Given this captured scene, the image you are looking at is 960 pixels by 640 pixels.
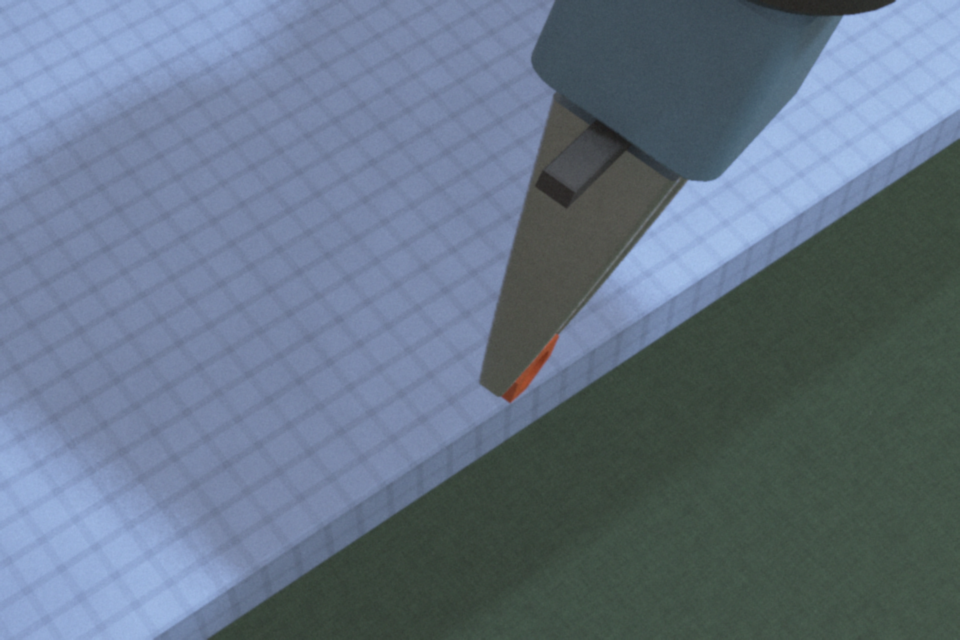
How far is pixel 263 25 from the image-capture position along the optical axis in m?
0.713

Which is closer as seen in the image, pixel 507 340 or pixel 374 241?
pixel 507 340

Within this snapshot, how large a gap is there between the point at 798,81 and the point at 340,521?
11.20 inches

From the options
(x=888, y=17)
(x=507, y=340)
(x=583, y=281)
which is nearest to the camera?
(x=583, y=281)

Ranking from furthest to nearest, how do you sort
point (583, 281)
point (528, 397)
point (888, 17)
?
point (888, 17), point (528, 397), point (583, 281)

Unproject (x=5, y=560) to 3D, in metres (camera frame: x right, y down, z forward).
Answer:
(-0.163, 0.083, 0.579)

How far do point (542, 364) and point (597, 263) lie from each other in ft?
0.234

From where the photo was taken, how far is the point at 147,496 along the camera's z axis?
0.593 metres

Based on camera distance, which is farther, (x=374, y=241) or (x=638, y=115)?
(x=374, y=241)

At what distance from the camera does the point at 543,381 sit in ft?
2.042

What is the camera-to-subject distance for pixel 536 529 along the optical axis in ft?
4.789

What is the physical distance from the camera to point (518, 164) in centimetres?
67.4

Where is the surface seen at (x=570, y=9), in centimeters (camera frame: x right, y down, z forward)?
(1.8, -6.3, 34.3)

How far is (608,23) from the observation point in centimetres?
33.9

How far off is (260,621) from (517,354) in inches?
40.86

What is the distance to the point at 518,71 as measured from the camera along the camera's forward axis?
2.299 feet

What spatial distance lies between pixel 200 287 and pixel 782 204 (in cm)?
22.9

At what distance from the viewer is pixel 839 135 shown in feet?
2.246

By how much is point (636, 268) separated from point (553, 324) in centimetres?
24.6

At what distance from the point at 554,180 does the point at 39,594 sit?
1.011 ft

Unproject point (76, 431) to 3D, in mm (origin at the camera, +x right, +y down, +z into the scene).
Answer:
(-145, 40, 607)

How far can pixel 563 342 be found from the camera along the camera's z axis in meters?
0.630

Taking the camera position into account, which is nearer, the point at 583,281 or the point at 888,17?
the point at 583,281
